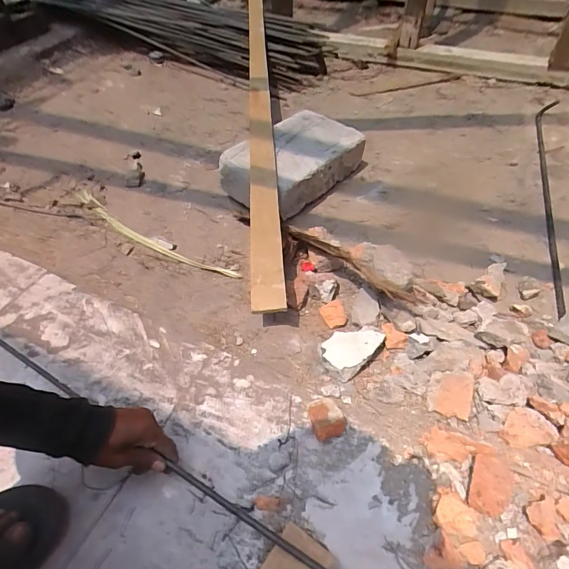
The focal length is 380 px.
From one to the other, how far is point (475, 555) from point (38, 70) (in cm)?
189.2

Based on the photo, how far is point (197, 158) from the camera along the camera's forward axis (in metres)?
1.066

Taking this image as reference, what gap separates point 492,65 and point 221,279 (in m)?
1.148

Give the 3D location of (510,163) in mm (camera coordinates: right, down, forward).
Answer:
(572, -306, 974)

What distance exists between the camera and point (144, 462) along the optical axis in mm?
462

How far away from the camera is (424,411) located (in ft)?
1.816

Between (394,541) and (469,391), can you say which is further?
(469,391)

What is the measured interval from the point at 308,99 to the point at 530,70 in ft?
2.273

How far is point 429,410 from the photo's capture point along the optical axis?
54.9 centimetres

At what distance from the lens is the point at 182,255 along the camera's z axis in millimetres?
822

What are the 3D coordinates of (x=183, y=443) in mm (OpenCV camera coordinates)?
(-139, 219, 530)

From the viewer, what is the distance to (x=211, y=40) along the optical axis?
1356 millimetres

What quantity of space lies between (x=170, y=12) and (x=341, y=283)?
126.8 cm

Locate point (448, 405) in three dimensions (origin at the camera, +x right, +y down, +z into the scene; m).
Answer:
(0.232, 0.171, 0.545)

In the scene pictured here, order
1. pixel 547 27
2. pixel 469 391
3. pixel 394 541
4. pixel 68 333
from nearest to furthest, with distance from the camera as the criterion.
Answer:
1. pixel 394 541
2. pixel 469 391
3. pixel 68 333
4. pixel 547 27

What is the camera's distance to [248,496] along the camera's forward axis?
1.593ft

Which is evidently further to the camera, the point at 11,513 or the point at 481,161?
the point at 481,161

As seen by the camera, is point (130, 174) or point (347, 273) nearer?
point (347, 273)

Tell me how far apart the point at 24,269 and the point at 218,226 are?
394 mm

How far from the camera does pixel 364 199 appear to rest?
0.945 meters

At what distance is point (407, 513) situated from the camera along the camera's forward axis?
46.8 centimetres

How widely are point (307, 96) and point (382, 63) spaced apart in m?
0.311

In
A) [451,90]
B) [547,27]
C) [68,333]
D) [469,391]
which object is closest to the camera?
[469,391]
